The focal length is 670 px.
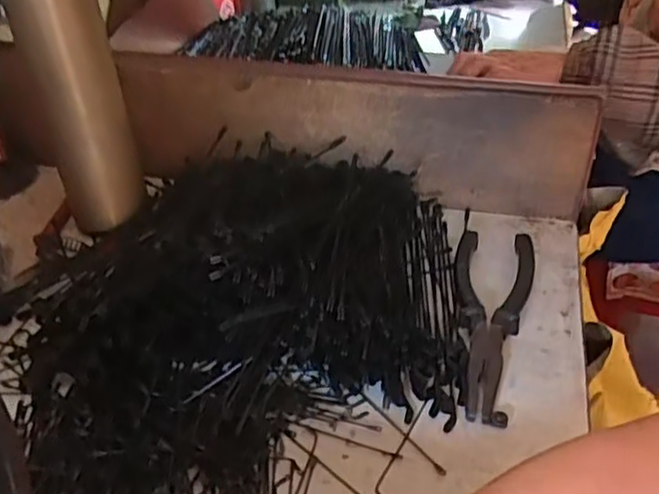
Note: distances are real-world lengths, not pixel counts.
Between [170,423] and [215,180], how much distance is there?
21.5cm

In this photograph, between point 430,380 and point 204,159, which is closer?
point 430,380

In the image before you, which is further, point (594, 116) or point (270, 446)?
point (594, 116)

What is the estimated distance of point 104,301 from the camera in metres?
0.45

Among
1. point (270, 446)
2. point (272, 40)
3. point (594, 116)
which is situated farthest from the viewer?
point (272, 40)

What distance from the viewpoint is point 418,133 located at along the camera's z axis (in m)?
0.55

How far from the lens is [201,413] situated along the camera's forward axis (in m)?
0.40

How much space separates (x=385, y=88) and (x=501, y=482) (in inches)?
13.62

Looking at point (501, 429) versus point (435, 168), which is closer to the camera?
point (501, 429)

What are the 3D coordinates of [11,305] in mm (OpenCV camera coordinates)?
(-229, 43, 497)

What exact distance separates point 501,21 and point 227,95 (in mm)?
550

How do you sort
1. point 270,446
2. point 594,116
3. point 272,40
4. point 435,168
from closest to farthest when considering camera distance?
point 270,446 < point 594,116 < point 435,168 < point 272,40

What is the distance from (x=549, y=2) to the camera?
1.00 metres

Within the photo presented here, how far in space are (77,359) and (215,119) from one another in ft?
0.84

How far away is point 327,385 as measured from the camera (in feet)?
1.39

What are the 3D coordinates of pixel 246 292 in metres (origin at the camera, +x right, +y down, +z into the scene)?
(-0.053, 0.029, 0.431)

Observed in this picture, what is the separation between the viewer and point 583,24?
3.426ft

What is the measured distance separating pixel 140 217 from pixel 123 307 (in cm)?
14.3

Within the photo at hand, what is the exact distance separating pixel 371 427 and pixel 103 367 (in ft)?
0.57

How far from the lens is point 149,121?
0.61 m

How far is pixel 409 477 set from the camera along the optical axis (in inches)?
14.50

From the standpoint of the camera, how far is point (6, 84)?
2.013ft

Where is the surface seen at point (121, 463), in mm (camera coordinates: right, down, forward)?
(-114, 119, 372)
